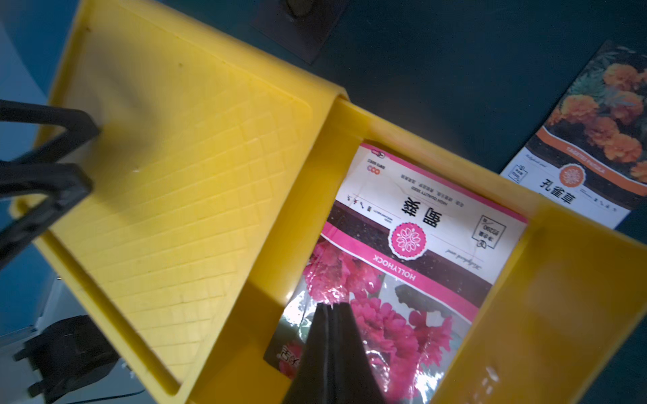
> Can you tell how far the point at x=450, y=222 is from the camera?
around 0.141 metres
> Depth reading at the point at x=305, y=147?
around 0.106 metres
> Depth estimate for the point at x=395, y=259, please.
around 0.149 metres
> What's farther from the viewpoint: the point at x=154, y=259 or the point at x=534, y=183?
the point at x=534, y=183
> I'd like the distance from the camera to the point at x=501, y=82.
around 0.273 metres
